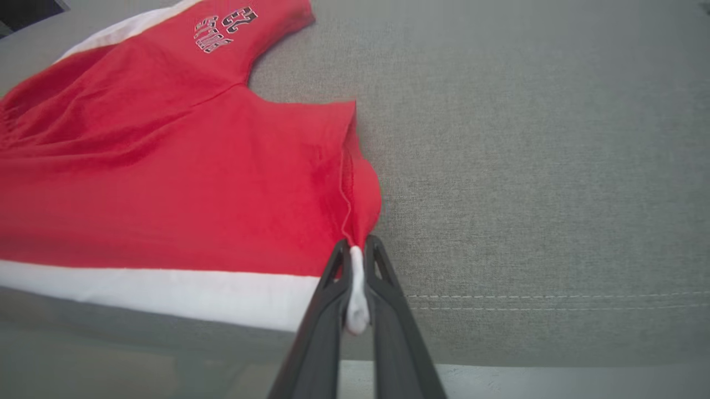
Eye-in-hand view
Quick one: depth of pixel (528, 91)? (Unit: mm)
approx. 187 mm
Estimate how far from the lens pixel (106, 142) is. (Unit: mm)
approx. 207 mm
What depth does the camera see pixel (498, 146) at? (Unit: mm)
approx. 174 mm
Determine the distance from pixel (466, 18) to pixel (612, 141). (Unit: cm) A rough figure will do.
approx. 15 cm
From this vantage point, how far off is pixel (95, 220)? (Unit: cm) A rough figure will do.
approx. 18 cm
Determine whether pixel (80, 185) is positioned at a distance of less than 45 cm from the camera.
yes
